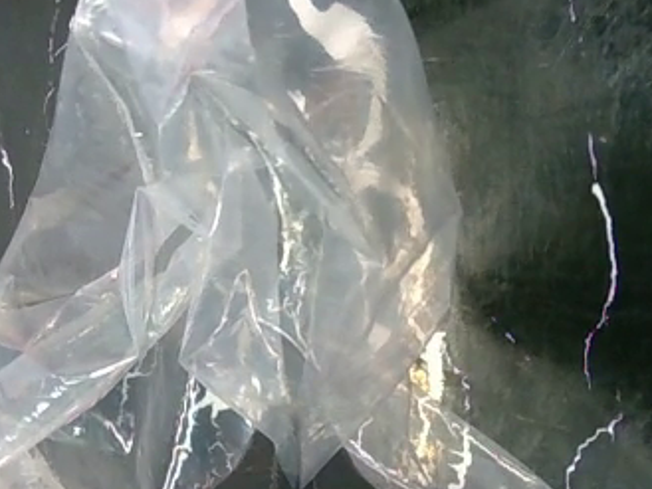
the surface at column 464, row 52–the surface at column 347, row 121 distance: 0.03m
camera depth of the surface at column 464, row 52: 0.17m
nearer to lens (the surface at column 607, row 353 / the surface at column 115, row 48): the surface at column 607, row 353
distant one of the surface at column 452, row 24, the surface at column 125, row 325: the surface at column 125, row 325
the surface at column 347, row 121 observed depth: 0.18m
